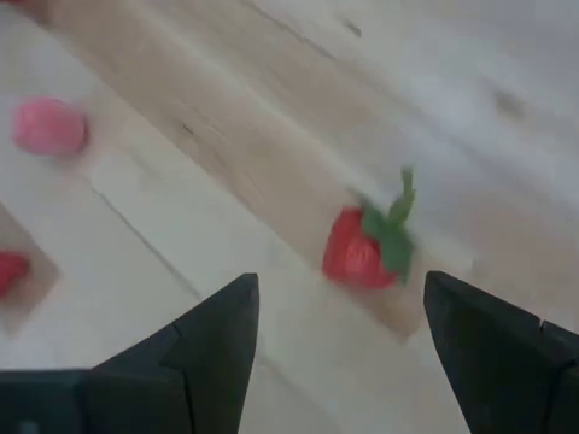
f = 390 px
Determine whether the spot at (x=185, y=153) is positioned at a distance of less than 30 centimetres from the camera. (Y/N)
Y.
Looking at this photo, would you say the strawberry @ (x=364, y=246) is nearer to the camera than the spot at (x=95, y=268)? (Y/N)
Y.
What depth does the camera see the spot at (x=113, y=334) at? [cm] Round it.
19
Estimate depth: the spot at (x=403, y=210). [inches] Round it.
6
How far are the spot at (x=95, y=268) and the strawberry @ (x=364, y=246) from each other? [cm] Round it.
14
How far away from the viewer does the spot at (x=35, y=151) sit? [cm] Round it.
20
